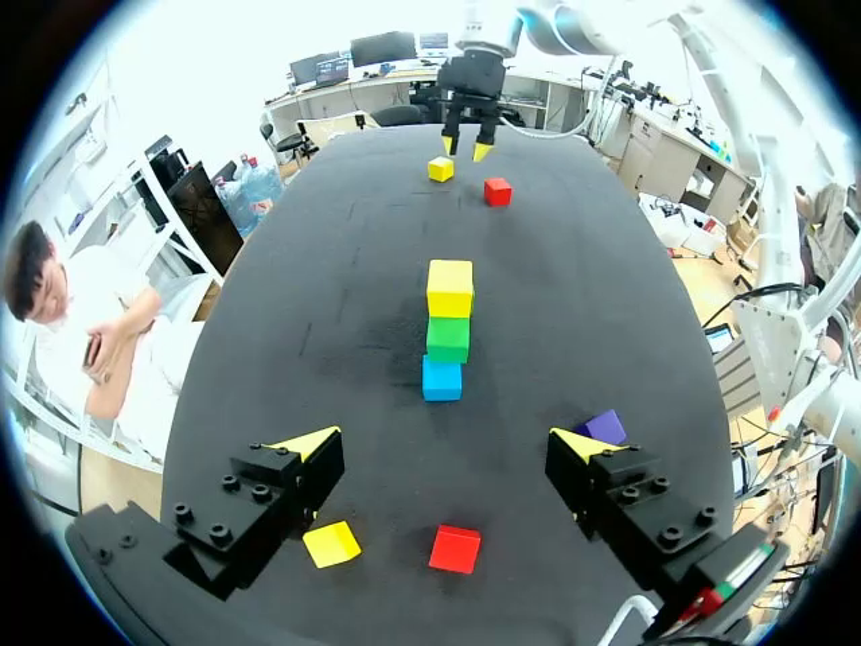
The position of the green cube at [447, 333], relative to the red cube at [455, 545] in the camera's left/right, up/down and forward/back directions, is 0 inches left, 6 inches up and 2 inches forward.
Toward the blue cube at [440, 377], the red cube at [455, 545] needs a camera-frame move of 0 inches left, 4 inches up and 3 inches forward.
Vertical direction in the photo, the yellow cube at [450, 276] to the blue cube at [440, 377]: down.
